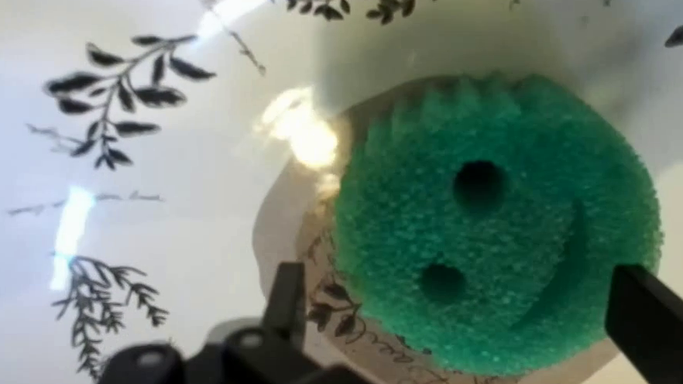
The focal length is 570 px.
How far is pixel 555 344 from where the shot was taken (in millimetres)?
173

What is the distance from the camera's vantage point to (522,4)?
17.5 cm

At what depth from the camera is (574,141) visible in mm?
156

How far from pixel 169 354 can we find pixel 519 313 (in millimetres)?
107

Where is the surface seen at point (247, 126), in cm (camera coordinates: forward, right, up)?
(20.6, -3.4, 2.3)

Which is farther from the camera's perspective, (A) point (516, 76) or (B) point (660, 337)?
(A) point (516, 76)

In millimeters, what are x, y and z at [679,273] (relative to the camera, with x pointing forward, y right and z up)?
(202, 122, -30)

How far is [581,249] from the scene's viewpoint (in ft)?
0.537

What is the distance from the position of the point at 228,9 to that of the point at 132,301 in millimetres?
123

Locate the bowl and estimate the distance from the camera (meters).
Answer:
(126, 115), 0.198 meters

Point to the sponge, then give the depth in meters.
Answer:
(515, 170), 0.159 meters

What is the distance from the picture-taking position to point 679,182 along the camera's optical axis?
189mm

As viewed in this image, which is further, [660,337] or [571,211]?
[571,211]

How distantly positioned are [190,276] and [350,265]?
8.5 cm

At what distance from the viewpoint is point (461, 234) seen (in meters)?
0.164

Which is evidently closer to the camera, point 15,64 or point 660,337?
point 660,337

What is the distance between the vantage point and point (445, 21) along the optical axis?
18.1cm

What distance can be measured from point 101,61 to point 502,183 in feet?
0.421

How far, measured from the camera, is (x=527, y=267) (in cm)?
16.5
